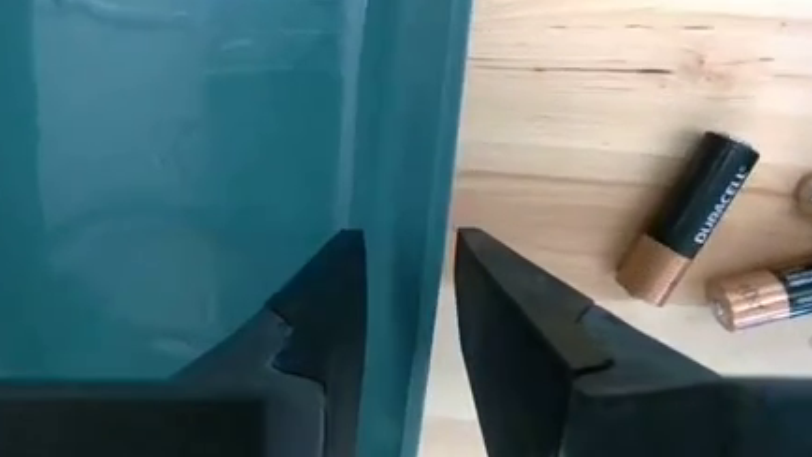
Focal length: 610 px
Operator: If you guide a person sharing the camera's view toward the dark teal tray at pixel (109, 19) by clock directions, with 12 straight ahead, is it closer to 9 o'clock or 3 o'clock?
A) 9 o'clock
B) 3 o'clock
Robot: A)
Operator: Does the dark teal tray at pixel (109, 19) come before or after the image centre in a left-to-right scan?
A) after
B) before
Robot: B)
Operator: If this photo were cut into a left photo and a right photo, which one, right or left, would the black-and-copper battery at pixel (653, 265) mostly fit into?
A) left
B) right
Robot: B)
